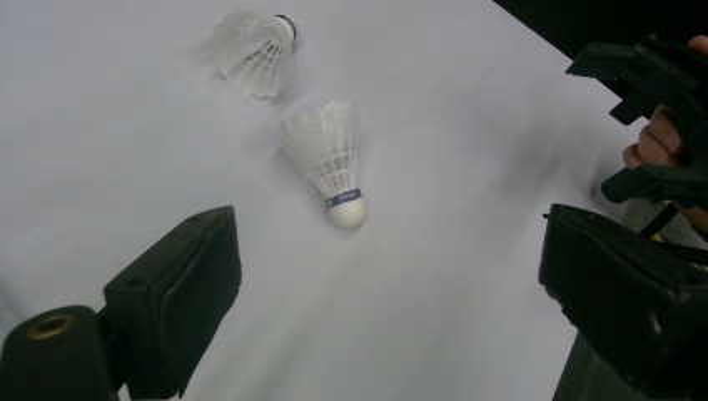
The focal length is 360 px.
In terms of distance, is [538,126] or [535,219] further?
[538,126]

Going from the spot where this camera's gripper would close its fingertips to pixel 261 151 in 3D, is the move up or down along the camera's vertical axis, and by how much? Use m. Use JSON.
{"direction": "up", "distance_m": 0.044}

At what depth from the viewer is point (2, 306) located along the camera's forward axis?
0.616ft

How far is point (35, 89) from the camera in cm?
24.2

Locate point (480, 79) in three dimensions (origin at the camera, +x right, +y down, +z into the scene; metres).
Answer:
(0.129, -0.125, 0.371)

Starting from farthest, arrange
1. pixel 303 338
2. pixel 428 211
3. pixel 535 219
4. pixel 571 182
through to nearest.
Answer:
pixel 571 182 > pixel 535 219 > pixel 428 211 > pixel 303 338

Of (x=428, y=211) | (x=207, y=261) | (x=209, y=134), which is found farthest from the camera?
(x=428, y=211)

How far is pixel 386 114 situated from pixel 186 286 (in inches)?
10.71

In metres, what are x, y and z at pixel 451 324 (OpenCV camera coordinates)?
(0.068, 0.087, 0.252)

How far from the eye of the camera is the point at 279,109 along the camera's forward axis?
0.289 metres

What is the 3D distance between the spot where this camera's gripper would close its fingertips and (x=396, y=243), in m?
0.157

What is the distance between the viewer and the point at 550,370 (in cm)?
25.8

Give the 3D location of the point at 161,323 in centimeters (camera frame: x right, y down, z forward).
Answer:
(-3.3, 2.1, 6.2)

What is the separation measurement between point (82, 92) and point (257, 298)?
0.619ft

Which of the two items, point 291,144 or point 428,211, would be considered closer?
point 291,144

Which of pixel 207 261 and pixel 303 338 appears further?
pixel 303 338

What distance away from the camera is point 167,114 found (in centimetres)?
26.1

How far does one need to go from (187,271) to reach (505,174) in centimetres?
30.7

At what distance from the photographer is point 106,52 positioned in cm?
26.8

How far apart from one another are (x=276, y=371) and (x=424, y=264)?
0.124m

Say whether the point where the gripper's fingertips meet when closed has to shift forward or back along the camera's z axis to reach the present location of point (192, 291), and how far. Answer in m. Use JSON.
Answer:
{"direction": "back", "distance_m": 0.042}

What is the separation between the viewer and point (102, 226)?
217mm

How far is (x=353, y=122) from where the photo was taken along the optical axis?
9.60 inches

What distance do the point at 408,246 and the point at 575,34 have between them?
409 mm

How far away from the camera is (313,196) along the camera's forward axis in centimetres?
26.5

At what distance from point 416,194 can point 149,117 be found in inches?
8.08

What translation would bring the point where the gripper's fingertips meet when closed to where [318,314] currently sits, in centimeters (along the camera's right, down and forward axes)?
(-3.3, 6.5, 11.6)
